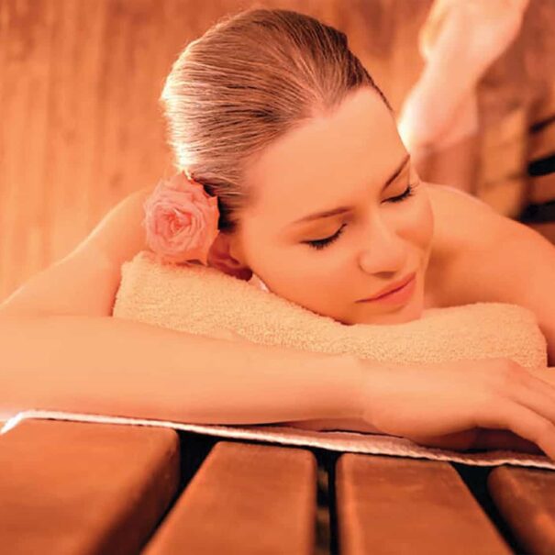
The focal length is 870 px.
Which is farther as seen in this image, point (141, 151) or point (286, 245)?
point (141, 151)

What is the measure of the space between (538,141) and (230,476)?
1.82m

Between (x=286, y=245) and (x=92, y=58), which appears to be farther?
(x=92, y=58)

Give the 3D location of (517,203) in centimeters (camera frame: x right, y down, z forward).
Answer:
(65, -20, 235)

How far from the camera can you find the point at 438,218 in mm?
1395

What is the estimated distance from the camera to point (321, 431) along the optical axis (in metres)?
0.91

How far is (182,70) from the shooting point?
119cm

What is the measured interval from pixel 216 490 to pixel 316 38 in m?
0.71

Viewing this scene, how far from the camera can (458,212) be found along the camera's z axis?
141 centimetres

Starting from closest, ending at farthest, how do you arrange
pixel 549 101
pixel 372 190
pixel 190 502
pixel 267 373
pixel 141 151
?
pixel 190 502, pixel 267 373, pixel 372 190, pixel 549 101, pixel 141 151

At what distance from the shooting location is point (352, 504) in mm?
634

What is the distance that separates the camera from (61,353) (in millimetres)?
915

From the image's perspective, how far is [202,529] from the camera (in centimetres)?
55

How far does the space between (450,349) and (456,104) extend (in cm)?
154

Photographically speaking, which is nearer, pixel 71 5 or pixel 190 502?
pixel 190 502

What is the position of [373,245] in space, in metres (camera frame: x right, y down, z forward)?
(0.12, -0.04, 1.05)

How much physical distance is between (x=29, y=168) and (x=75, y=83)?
1.01 feet

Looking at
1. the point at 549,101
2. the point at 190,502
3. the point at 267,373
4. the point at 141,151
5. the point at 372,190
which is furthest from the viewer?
the point at 141,151

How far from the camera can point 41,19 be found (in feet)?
9.27

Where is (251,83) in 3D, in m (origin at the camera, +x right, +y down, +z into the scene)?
(-0.03, -0.24, 1.10)

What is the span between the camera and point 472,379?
840 mm

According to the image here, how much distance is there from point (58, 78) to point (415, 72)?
115 centimetres

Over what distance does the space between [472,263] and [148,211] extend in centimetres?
50
